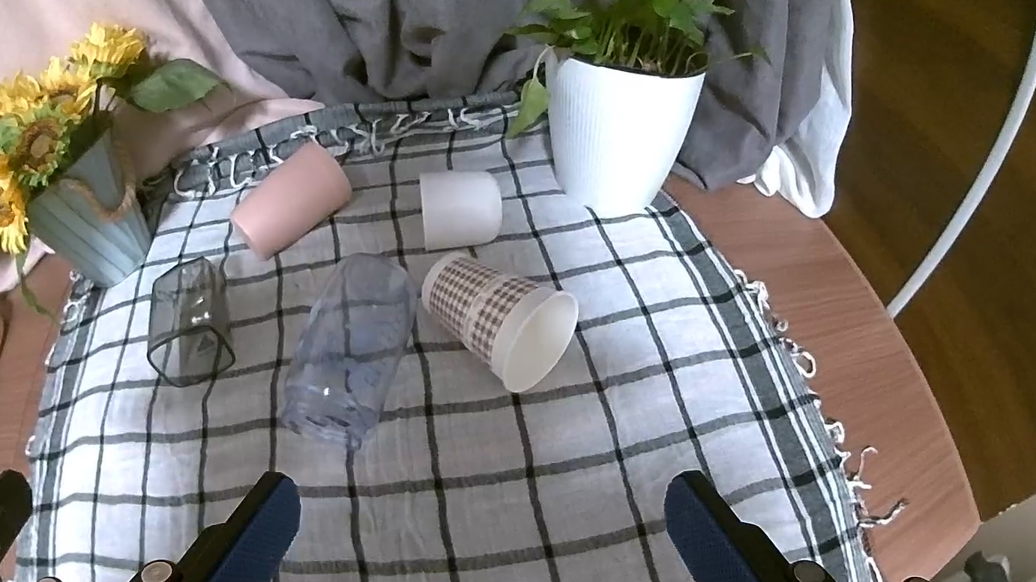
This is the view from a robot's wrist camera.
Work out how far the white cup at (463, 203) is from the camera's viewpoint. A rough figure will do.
Roughly 14 inches.

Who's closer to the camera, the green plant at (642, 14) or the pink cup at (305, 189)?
The green plant.

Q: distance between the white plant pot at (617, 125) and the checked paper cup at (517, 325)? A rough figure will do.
Roughly 8 inches.

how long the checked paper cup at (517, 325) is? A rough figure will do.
Roughly 4 inches.

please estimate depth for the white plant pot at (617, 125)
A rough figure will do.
Roughly 13 inches.

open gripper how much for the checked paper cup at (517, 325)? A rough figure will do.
Roughly 2 inches.

